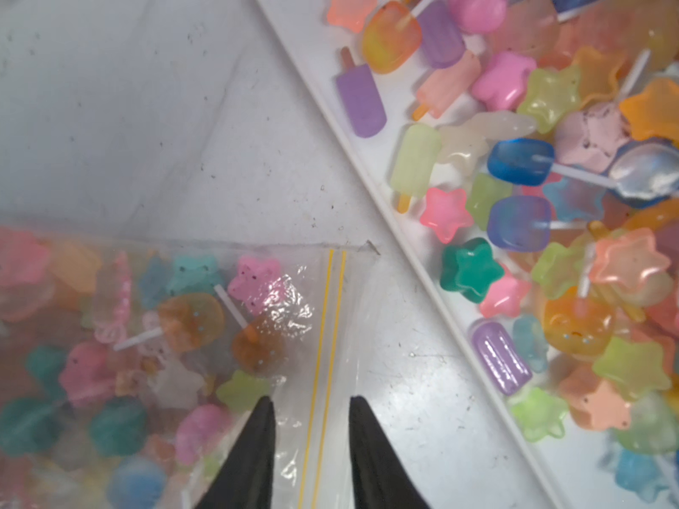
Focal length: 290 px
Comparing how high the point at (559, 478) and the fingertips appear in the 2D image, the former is lower.
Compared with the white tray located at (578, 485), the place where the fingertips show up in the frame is higher.
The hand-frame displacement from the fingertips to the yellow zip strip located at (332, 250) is 0.7 cm right, 3.1 cm up and 5.2 cm forward.
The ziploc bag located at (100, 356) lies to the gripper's left.
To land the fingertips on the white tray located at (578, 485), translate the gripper 11.3 cm right, 5.2 cm down and 0.5 cm forward.
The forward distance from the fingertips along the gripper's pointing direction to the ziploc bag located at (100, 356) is 2.2 cm.
